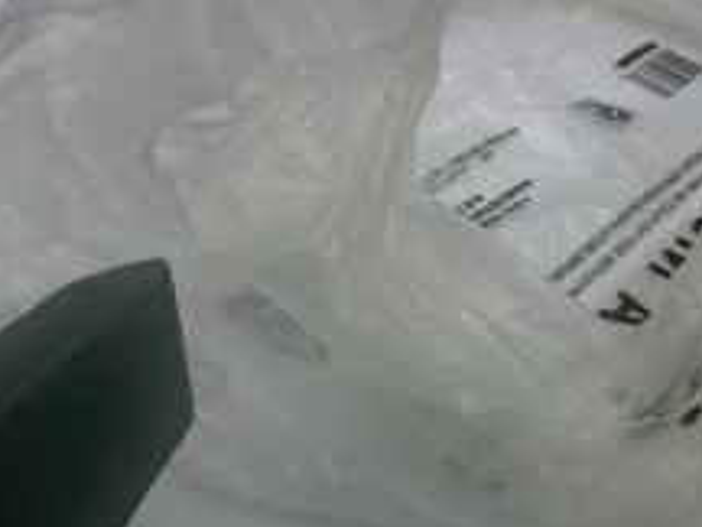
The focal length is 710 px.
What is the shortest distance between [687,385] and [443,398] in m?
0.04

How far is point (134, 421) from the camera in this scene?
7.9 centimetres

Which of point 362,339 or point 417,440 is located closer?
point 362,339

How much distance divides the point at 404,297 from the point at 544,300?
3.1cm

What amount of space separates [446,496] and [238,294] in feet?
0.24

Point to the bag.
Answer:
(518, 213)

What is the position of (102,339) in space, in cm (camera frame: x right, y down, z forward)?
(-2.4, 0.8, 7.5)

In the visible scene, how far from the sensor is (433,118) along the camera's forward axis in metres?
0.24

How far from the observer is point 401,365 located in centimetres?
11.2

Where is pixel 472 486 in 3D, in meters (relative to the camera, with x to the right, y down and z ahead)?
(0.025, 0.047, 0.144)

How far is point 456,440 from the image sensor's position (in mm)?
128

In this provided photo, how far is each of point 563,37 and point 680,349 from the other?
0.20 m

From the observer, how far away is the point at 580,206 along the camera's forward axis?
212 millimetres

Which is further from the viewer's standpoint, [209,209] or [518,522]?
[518,522]

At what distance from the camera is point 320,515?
0.476 feet

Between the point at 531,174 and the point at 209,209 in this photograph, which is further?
the point at 531,174

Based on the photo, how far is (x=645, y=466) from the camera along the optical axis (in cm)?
13.1

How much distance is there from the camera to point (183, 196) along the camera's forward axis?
11.7 cm
